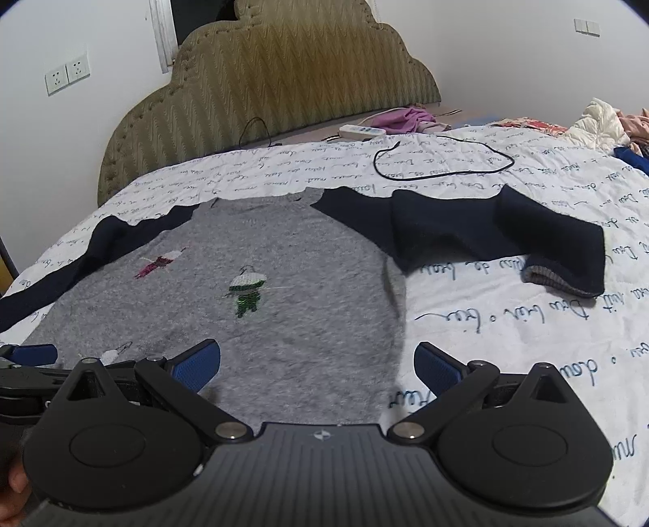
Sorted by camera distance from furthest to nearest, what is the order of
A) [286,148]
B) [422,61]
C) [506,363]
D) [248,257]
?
[422,61]
[286,148]
[248,257]
[506,363]

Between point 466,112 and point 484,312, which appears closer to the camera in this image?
point 484,312

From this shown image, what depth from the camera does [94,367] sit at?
0.228ft

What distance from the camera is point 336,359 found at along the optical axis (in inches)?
7.43

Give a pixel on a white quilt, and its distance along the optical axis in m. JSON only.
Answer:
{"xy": [507, 324], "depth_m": 0.190}

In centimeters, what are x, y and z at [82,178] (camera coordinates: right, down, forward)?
(-83.8, -32.6, 78.1)

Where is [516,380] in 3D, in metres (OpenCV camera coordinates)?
(0.062, 0.034, 0.075)

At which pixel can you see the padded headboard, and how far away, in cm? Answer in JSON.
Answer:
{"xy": [275, 80], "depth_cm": 107.7}

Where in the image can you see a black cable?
(447, 174)

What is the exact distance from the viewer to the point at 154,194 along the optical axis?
2.020 ft

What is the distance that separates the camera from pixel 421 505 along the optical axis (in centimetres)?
3.6

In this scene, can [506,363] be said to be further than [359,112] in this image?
No

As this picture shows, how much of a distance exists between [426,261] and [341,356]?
0.13 meters

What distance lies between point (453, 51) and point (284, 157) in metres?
1.89

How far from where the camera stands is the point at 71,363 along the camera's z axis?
0.20 m

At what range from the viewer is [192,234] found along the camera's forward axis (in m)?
0.38

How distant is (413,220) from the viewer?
0.906ft

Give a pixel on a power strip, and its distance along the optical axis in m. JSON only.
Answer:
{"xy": [360, 131], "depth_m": 0.935}

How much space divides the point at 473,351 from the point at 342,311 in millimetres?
101

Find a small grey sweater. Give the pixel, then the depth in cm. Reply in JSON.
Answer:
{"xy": [293, 308], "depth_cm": 23.6}

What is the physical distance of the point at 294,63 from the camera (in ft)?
3.57

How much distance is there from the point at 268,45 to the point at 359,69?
547mm
